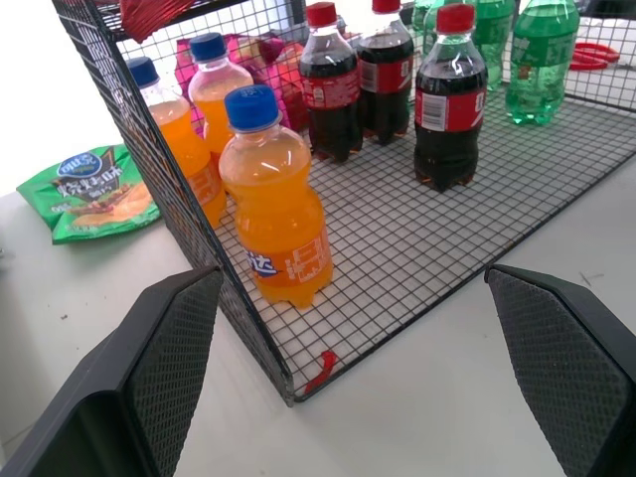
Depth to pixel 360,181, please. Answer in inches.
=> 16.3 in
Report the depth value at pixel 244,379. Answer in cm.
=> 26.1 cm
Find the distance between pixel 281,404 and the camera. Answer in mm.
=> 245 mm
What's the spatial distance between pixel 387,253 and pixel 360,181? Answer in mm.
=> 113 mm
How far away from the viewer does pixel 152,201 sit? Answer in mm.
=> 422 mm
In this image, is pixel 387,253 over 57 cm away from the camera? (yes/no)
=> no
